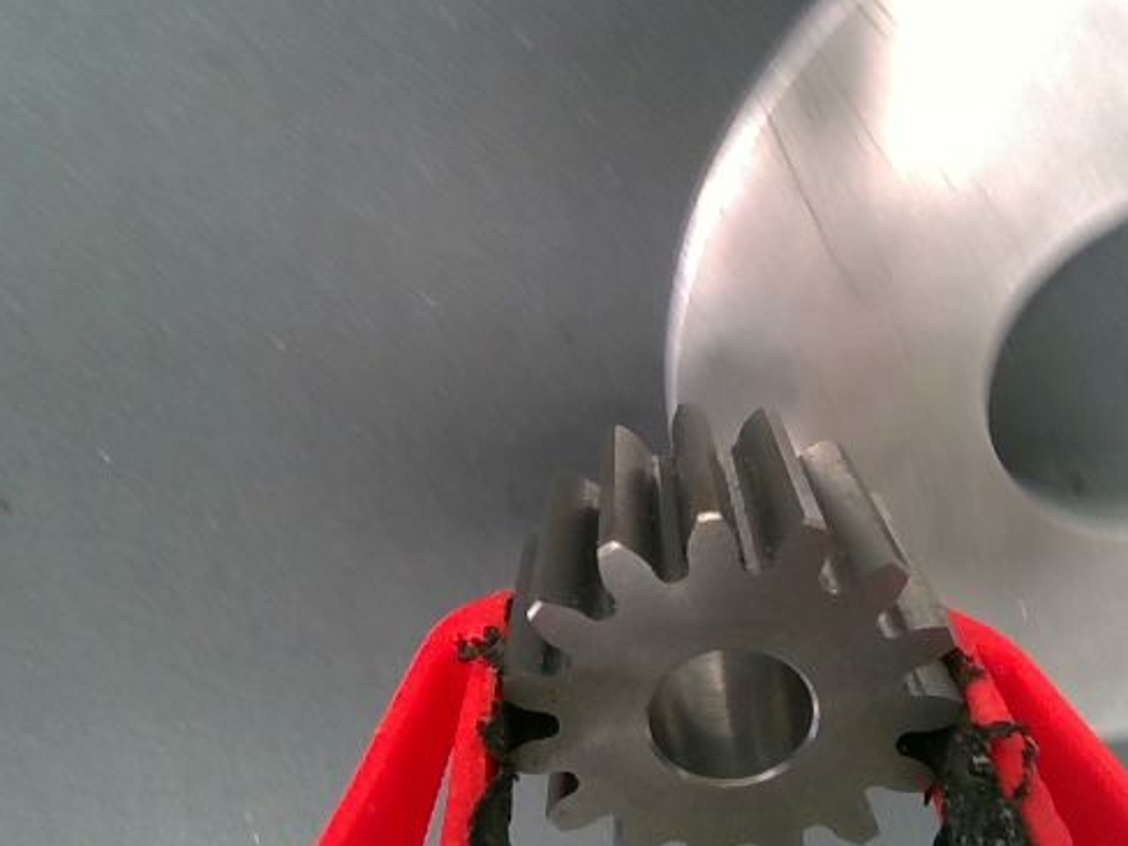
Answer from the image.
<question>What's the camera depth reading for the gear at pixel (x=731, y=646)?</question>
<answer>7.7 centimetres</answer>
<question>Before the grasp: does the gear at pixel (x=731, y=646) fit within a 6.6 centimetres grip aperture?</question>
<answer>Yes</answer>
